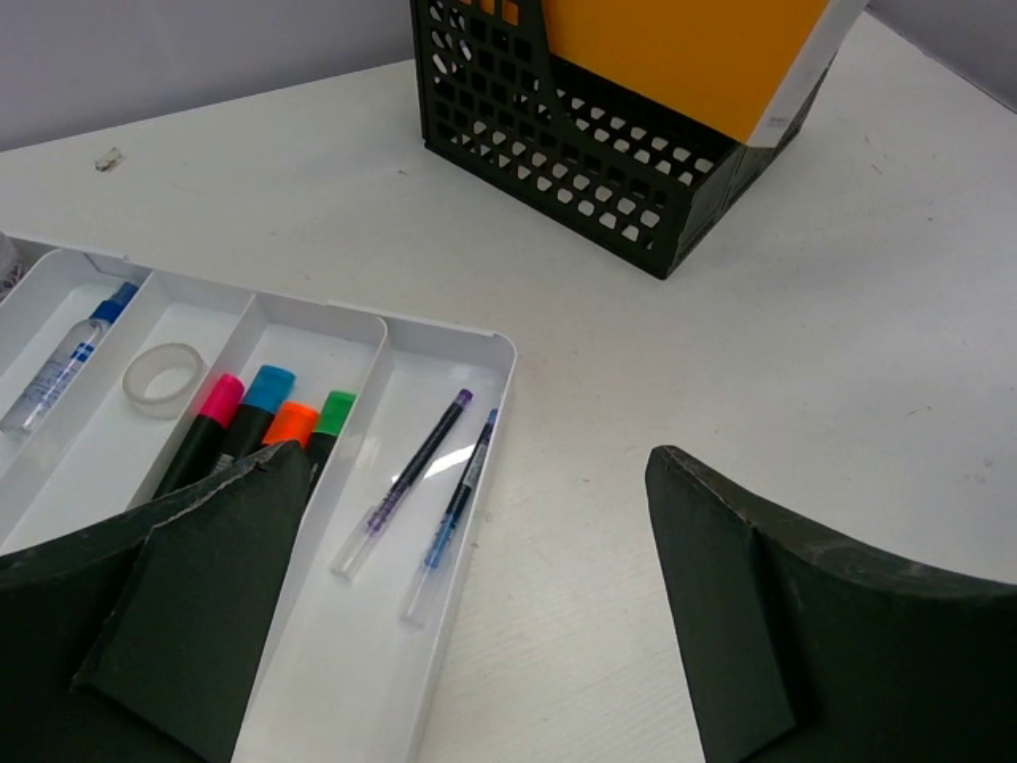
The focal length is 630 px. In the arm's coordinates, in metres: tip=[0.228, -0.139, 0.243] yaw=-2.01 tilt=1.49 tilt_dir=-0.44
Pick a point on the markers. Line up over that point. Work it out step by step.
Markers: at (256, 417)
Where the gripper would land: (473, 660)
Gap right in the picture ≈ -0.141 m
Gap up in the picture ≈ 0.138 m
Picture right, in the arm's axes = (cos(yaw), sin(yaw)) = (cos(-2.01), sin(-2.01)) = (-0.425, -0.905)
Picture up, in the arm's axes = (-sin(yaw), cos(yaw)) = (0.905, -0.425)
Move = gap right × picture right + gap up × picture up = -0.141 × (-0.425, -0.905) + 0.138 × (0.905, -0.425) = (0.185, 0.069) m
Target = tip + move = (0.228, -0.139) + (0.185, 0.069) = (0.413, -0.070) m
Distance to move = √(0.185² + 0.069²) = 0.197 m
Already lined up (within 0.02 m)? 0.197 ≥ 0.02, so no
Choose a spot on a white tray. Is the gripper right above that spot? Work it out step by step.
White tray: at (453, 329)
Where the gripper would land: (473, 660)
Gap right in the picture ≈ -0.018 m
Gap up in the picture ≈ 0.191 m
Picture right, in the arm's axes = (cos(yaw), sin(yaw)) = (cos(-2.01), sin(-2.01)) = (-0.425, -0.905)
Picture up, in the arm's axes = (-sin(yaw), cos(yaw)) = (0.905, -0.425)
Move = gap right × picture right + gap up × picture up = -0.018 × (-0.425, -0.905) + 0.191 × (0.905, -0.425) = (0.181, -0.065) m
Target = tip + move = (0.228, -0.139) + (0.181, -0.065) = (0.409, -0.204) m
Distance to move = √(0.181² + (-0.065)²) = 0.192 m
Lined up (within 0.02 m)? 0.192 ≥ 0.02, so no
